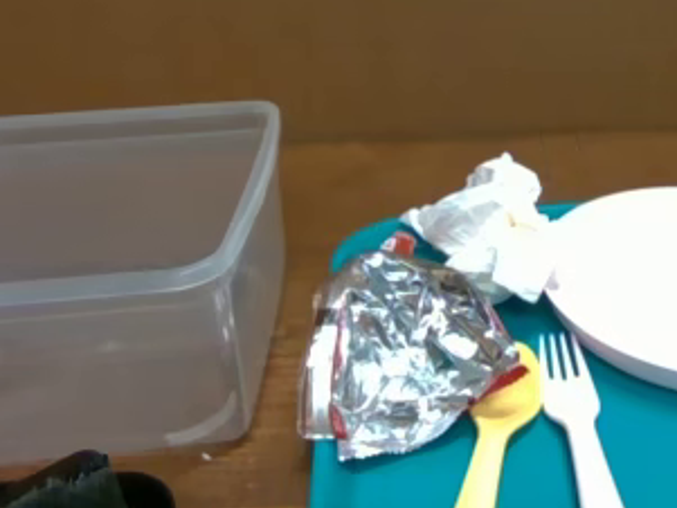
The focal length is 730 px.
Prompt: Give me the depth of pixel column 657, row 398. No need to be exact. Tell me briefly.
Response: About 32 cm.

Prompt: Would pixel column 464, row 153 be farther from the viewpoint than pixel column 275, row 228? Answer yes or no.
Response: Yes.

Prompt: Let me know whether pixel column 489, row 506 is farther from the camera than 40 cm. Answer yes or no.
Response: No.

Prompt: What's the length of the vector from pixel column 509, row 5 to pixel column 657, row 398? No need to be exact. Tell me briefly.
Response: Somewhere around 35 cm.

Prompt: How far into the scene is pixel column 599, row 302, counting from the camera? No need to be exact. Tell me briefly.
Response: 37 cm from the camera.

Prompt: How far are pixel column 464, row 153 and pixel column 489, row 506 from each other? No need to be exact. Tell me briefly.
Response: It comes to 35 cm.

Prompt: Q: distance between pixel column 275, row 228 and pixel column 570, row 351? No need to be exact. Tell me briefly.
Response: I get 16 cm.

